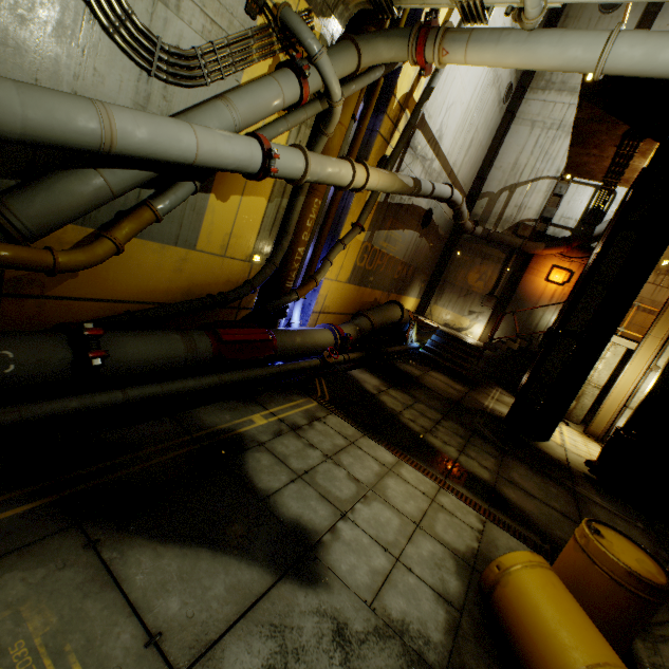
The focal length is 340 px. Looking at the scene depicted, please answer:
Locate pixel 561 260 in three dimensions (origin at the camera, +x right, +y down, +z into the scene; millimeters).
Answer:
(9922, -3239, 14763)

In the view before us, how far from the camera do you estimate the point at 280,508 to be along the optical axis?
3.87 metres

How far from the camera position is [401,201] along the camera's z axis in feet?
37.3

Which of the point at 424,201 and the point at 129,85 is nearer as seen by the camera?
the point at 129,85

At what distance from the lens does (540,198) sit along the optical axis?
15.1 metres

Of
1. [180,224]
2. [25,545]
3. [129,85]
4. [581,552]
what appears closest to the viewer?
[25,545]

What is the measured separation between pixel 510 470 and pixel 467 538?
3.11m

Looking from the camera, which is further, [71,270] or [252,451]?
[252,451]

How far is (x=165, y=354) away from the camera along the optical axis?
16.4ft

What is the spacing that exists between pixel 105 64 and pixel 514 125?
56.4ft

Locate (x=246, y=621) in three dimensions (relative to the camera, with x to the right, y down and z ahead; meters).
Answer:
(-0.69, 2.27, 2.69)

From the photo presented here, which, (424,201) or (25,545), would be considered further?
(424,201)

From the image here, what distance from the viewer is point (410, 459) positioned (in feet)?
19.6

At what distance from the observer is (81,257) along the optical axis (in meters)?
3.80

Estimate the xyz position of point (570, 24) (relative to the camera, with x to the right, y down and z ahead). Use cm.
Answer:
(1006, -1323, 1438)

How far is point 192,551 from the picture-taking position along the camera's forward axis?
305 cm

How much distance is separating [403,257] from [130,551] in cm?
1262

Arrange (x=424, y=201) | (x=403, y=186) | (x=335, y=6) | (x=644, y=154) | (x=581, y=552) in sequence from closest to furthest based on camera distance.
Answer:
(x=581, y=552)
(x=335, y=6)
(x=403, y=186)
(x=644, y=154)
(x=424, y=201)

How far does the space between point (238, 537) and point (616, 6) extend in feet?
72.1

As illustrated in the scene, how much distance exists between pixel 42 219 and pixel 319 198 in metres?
5.26

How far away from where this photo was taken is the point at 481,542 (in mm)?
4612

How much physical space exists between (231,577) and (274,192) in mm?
6390

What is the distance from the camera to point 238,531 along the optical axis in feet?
11.2
